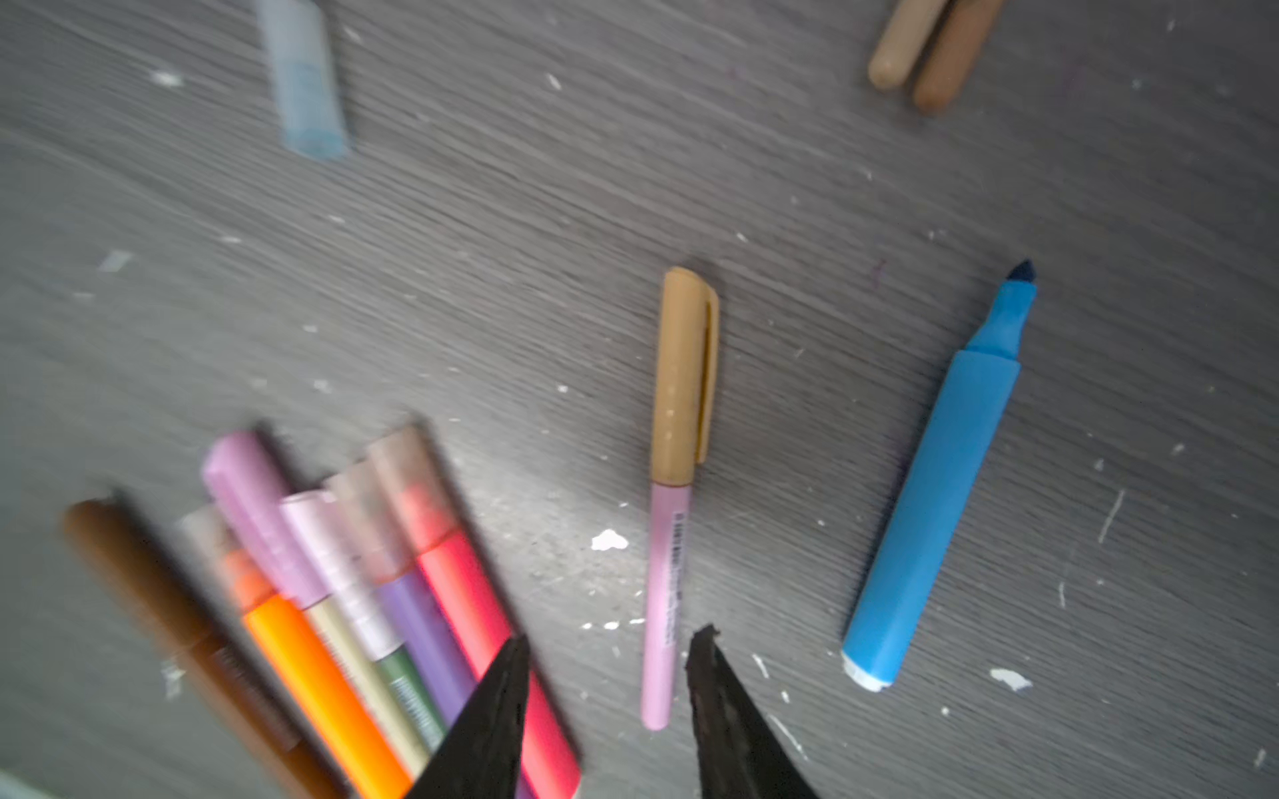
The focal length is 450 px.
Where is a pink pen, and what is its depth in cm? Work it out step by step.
Position in the image: (690, 301)
Edge pixels: (660, 729), (694, 273)
Size in pixels = √((694 - 660)² + (729 - 273)²) = 457 px
Actual size ≈ 13.7 cm
Distance = focal length × actual size / size in pixels = 450 × 13.7 / 457 = 13.5 cm
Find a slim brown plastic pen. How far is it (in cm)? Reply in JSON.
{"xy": [100, 528], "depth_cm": 15.2}
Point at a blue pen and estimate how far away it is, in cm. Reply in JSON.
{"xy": [979, 384], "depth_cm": 12.1}
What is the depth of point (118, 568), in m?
0.15
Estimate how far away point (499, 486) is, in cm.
14.8
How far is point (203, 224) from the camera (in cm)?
14.4
